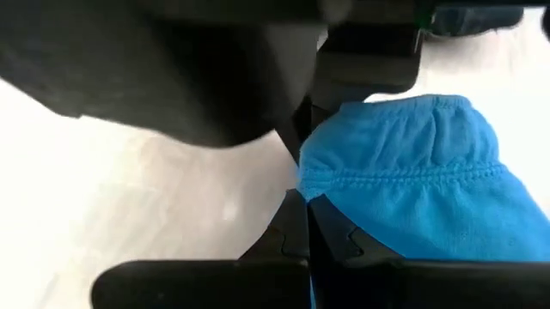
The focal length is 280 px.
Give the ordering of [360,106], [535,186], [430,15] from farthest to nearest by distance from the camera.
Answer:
1. [535,186]
2. [360,106]
3. [430,15]

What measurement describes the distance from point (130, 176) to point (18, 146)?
0.059m

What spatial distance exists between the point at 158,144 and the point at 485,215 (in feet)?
0.546

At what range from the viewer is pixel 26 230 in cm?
13.1

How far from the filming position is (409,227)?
0.405 ft

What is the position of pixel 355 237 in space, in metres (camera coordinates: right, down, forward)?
(0.019, 0.020, 0.067)

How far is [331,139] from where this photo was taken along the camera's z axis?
117 mm

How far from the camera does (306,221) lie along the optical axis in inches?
3.06

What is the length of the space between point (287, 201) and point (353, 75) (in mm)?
44

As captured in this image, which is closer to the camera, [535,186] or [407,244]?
[407,244]

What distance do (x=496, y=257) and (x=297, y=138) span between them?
102 mm

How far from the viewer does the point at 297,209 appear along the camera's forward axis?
0.085 meters

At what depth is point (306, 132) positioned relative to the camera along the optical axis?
0.366 feet

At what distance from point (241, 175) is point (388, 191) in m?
0.076

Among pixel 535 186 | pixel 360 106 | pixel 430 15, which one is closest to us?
pixel 430 15

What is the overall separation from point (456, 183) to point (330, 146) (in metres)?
0.065

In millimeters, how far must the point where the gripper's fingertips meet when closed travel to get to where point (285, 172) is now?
51

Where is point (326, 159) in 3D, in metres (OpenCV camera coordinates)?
(0.021, 0.001, 0.118)

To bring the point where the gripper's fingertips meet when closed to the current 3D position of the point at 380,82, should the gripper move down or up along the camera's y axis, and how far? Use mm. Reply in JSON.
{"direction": "up", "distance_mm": 40}

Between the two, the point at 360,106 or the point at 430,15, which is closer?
the point at 430,15

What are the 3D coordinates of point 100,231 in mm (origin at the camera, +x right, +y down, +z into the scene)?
(-86, 37, 136)

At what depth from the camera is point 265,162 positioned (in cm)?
16.0

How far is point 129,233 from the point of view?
0.450 ft

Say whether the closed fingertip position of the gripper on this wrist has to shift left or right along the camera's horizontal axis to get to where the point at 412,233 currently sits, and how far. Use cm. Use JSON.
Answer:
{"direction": "right", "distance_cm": 5.0}

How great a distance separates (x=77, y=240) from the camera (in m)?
0.133

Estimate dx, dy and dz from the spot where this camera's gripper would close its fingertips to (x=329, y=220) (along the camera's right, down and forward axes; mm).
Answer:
(4, -1, -31)
